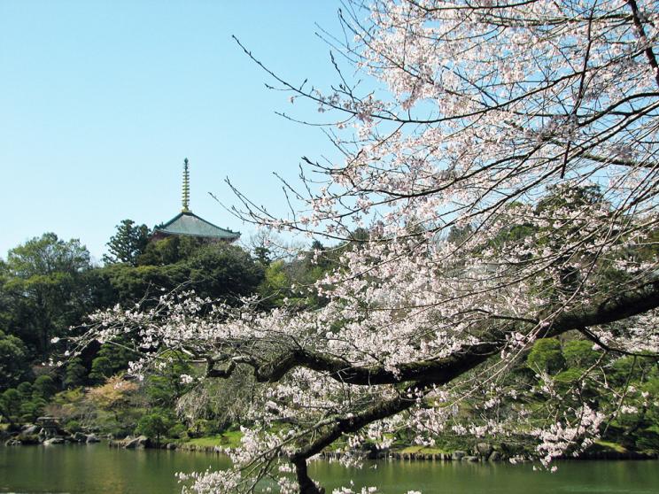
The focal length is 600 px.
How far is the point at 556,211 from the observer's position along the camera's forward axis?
353cm

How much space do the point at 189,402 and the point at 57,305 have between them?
10.9 metres

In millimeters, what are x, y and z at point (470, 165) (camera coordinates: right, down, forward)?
(601, -349, 2566)

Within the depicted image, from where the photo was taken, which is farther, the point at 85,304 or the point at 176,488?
the point at 85,304

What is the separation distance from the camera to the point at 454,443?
1316 cm

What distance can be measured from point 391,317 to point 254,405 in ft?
6.04

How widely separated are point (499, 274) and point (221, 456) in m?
12.4

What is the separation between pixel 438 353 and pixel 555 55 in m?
1.58

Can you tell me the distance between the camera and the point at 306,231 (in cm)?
254

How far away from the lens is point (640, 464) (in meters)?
11.4

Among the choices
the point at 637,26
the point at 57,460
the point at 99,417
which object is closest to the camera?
the point at 637,26

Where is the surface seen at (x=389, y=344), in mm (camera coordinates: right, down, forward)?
(350, 574, 3533)

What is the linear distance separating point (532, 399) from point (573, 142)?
8512 millimetres

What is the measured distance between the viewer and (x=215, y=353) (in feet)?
11.4

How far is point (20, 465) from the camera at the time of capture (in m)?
12.9

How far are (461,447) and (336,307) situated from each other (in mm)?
9997

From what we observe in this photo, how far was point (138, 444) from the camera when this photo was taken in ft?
55.7

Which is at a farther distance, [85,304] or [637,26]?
[85,304]

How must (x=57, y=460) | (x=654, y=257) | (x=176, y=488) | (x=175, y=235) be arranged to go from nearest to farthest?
1. (x=654, y=257)
2. (x=176, y=488)
3. (x=57, y=460)
4. (x=175, y=235)

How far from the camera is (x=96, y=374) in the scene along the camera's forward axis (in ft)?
66.1

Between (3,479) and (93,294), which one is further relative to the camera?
(93,294)

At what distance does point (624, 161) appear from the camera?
2375mm

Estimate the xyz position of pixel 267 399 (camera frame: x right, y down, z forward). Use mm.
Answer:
(-614, 1525, 6016)
